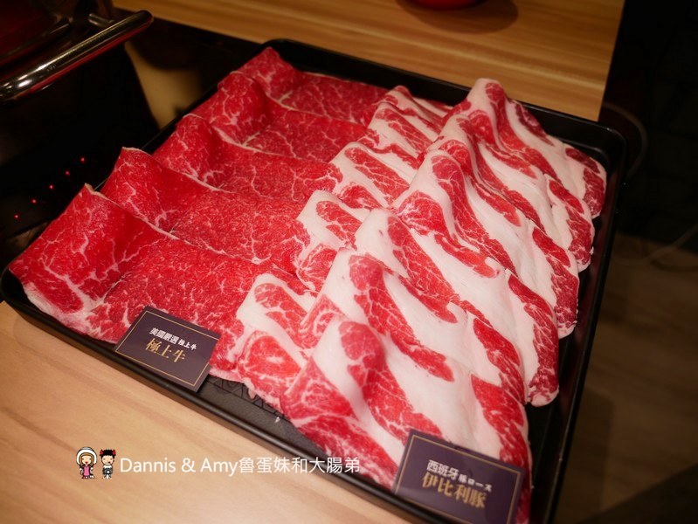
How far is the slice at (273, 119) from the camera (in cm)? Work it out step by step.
Edge pixels: (192, 111), (364, 132)
Physical span ≈ 16.4 cm
Span in pixels = √((364 − 192)² + (132 − 111)²) = 173 px
Focal length ≈ 480 px
Depth = focal length × physical span / span in pixels = 480 × 16.4 / 173 = 45.5 cm
